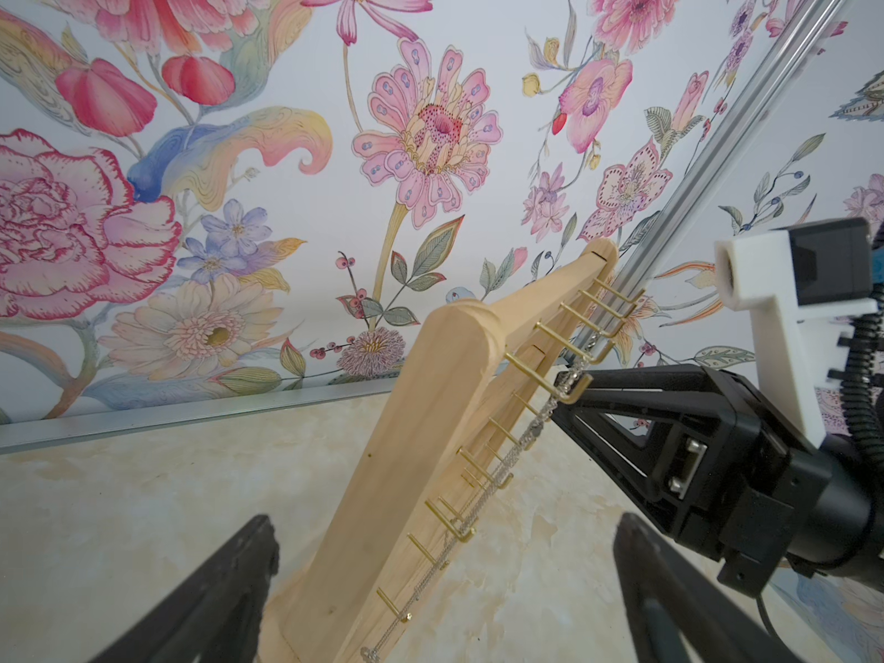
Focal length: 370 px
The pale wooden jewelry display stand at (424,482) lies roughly 3.2 cm from the fingertips.
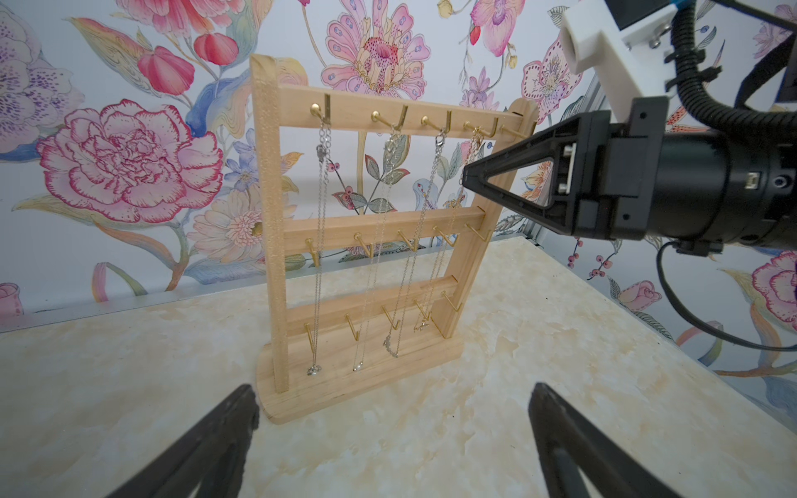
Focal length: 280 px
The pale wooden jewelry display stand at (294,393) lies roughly 23.2 cm from the fingertips.
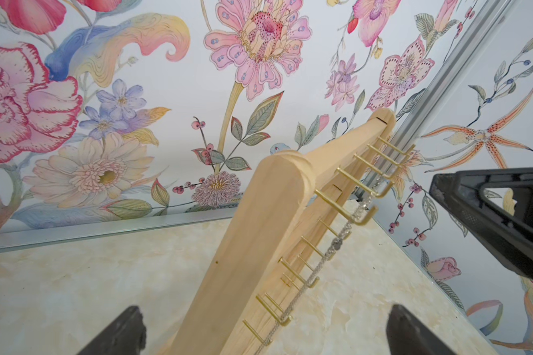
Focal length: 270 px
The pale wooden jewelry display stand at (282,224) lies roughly 3.6 cm from the fingertips.
